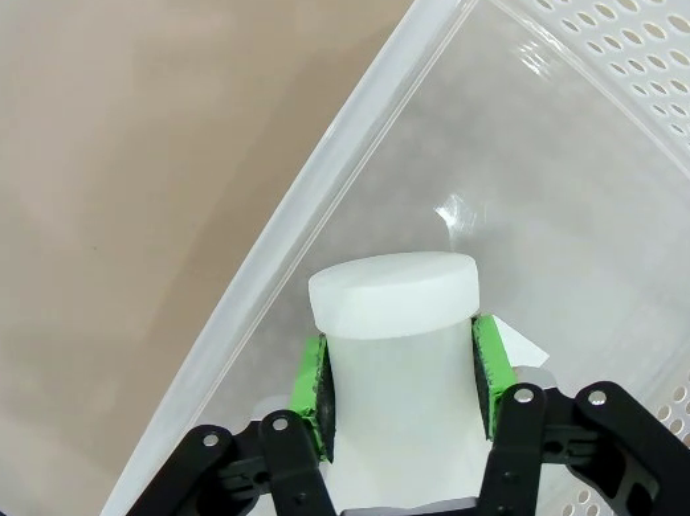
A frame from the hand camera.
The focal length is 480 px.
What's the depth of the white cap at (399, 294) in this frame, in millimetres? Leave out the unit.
116
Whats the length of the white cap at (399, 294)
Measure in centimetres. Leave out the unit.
4.5
